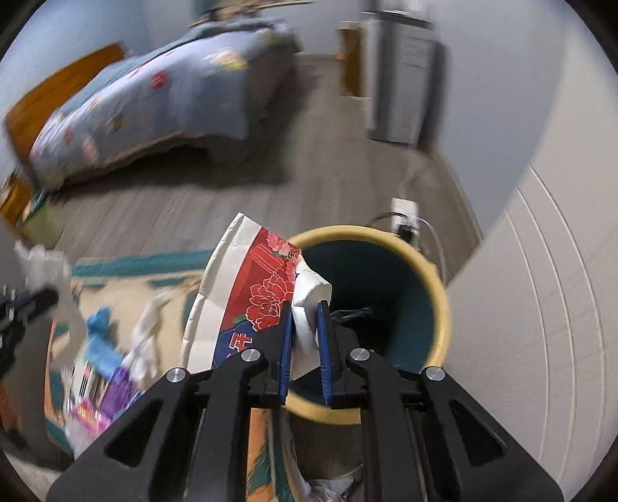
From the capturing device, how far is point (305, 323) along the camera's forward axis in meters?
0.106

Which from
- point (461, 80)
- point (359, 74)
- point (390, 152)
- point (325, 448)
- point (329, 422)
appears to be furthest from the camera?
point (359, 74)

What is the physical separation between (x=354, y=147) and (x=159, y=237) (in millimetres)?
837

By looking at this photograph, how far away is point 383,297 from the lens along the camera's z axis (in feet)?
1.327

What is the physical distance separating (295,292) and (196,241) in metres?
0.670

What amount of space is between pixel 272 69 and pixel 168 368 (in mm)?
1454

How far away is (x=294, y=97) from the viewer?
136.4 centimetres

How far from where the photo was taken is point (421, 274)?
294mm

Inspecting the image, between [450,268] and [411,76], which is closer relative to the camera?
[450,268]

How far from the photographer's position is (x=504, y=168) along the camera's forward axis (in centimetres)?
42.3

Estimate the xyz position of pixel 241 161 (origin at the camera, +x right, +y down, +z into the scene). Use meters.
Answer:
(-0.270, -0.362, 0.901)

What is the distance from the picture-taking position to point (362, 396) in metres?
0.063

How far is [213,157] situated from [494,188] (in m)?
0.979

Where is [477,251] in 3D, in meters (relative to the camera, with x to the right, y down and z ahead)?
(0.314, 0.002, 0.371)

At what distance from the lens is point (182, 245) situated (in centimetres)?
68.5

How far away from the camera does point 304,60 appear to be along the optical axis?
2.319m

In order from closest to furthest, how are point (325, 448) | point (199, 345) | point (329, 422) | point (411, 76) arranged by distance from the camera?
point (199, 345), point (329, 422), point (325, 448), point (411, 76)

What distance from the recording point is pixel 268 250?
0.141 metres

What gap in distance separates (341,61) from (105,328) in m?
1.761

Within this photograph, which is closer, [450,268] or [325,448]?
[325,448]

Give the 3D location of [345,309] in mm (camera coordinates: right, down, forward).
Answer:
(75, 119, 482)

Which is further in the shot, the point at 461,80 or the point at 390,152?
the point at 390,152

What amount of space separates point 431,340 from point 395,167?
30.06 inches
